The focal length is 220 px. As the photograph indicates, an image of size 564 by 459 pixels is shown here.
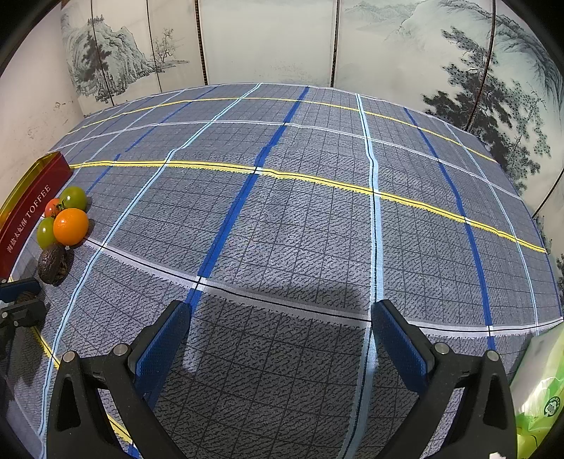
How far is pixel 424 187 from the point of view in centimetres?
17.5

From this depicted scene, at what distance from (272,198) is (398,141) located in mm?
199

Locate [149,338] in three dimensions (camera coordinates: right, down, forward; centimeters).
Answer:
(-5.0, 3.7, 6.5)

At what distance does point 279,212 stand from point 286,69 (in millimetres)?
726

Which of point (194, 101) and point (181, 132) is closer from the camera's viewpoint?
point (181, 132)

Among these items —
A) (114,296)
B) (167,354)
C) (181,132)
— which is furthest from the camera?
(181,132)

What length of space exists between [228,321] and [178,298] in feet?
0.11

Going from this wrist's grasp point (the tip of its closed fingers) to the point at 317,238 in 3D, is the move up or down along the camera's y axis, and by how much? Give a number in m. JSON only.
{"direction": "up", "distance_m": 0.038}

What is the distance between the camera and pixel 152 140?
239 millimetres

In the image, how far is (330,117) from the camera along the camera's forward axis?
261 mm

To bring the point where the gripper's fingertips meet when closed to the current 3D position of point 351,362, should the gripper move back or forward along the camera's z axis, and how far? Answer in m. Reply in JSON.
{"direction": "back", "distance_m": 0.036}

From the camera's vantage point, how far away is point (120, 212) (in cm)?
15.9

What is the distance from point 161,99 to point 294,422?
1.983 ft

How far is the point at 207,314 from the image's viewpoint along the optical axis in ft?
0.36

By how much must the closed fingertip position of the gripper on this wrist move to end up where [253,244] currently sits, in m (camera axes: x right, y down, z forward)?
(-0.018, -0.034, 0.008)

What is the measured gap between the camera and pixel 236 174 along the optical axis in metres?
0.18

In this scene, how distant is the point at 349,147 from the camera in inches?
8.27

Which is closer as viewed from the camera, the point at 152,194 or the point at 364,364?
the point at 364,364

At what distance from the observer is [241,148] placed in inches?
8.13

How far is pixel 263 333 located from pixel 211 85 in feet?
1.76

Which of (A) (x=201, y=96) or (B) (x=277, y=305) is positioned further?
(A) (x=201, y=96)

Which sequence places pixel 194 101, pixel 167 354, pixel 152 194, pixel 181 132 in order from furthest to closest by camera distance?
pixel 194 101 → pixel 181 132 → pixel 152 194 → pixel 167 354

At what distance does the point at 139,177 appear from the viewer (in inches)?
7.42

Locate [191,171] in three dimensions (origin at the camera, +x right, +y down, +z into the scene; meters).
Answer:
(-0.083, -0.064, 0.186)

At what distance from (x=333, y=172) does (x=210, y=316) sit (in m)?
0.15

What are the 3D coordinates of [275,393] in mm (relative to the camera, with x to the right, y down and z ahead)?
(-2, 74, 85)

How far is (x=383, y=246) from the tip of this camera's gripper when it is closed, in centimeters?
7.6
